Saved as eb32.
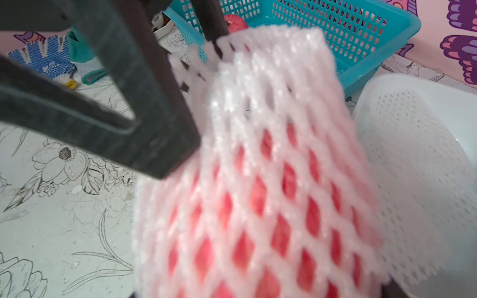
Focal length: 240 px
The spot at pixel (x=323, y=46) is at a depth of 66 mm.
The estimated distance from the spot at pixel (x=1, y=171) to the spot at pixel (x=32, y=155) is 35 mm.
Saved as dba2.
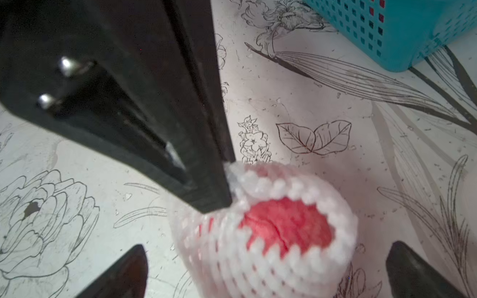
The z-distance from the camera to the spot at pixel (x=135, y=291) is 99 mm.
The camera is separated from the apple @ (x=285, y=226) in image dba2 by 85 mm.
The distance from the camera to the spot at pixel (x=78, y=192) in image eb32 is 332 mm.
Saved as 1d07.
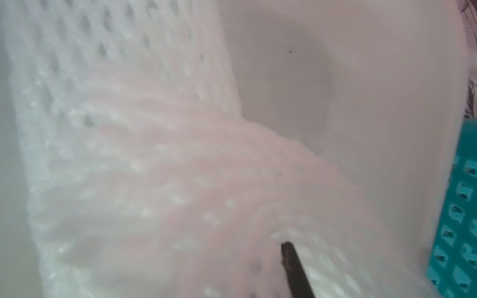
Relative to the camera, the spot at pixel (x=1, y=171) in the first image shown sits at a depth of 366 mm.
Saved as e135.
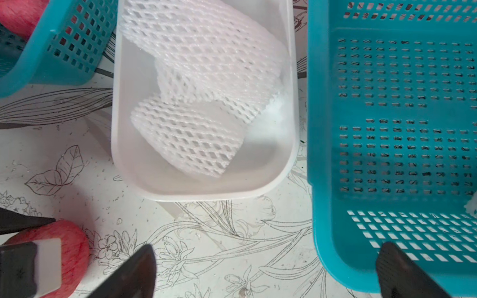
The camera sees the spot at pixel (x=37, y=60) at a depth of 192 mm.
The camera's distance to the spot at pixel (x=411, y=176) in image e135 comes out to 251 mm.
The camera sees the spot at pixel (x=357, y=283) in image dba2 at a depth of 157 mm.
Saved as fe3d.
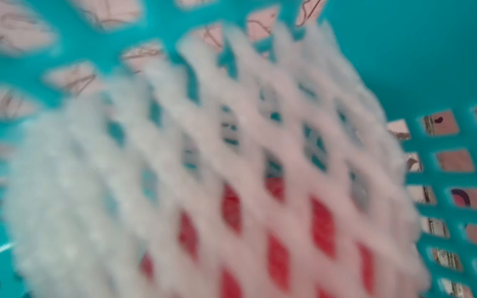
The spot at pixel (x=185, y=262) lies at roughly 64 mm from the camera.
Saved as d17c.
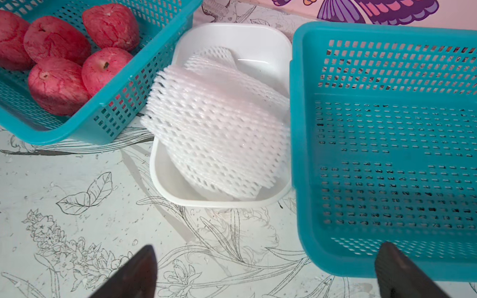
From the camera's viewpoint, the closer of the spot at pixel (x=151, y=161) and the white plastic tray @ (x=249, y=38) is the spot at pixel (x=151, y=161).
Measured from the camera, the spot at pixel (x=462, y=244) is 259 mm away.
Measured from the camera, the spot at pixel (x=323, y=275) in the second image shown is 83 mm away.
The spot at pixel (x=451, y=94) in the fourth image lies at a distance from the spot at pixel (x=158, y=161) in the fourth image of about 328 mm.
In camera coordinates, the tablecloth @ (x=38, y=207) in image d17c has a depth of 337 mm.
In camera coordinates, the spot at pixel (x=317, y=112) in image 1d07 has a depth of 130 mm.
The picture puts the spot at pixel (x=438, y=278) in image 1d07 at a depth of 106 mm.
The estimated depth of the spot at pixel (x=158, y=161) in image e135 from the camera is 249 mm.
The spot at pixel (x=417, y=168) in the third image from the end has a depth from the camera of 251 mm.
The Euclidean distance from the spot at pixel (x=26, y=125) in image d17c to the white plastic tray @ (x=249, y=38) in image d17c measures 274 mm.
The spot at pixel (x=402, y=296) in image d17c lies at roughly 78 mm from the camera.
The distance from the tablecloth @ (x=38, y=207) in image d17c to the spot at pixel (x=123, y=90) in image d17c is 172 mm.
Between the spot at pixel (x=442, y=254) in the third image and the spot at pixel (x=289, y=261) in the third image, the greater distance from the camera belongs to the spot at pixel (x=442, y=254) in the third image.
